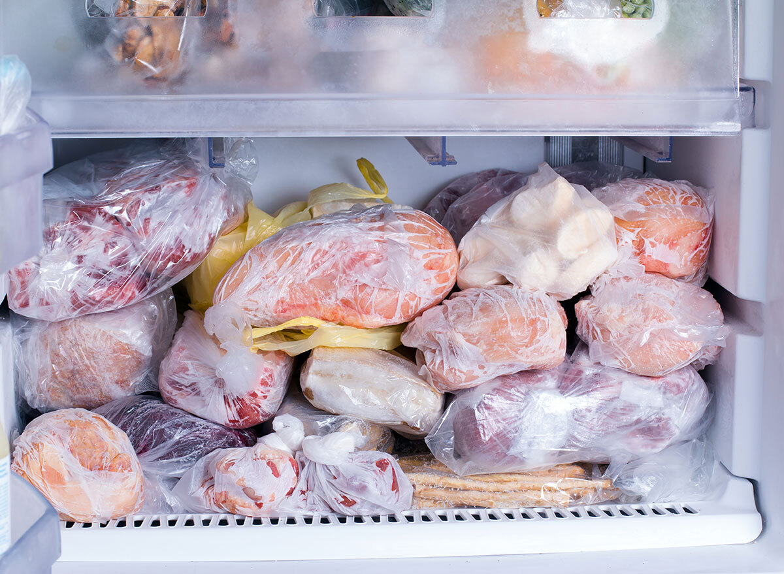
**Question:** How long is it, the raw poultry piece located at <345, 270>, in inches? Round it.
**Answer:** roughly 8 inches

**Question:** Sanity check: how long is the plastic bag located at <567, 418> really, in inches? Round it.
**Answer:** roughly 9 inches

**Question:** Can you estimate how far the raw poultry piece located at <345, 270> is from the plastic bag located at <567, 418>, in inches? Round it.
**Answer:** roughly 9 inches

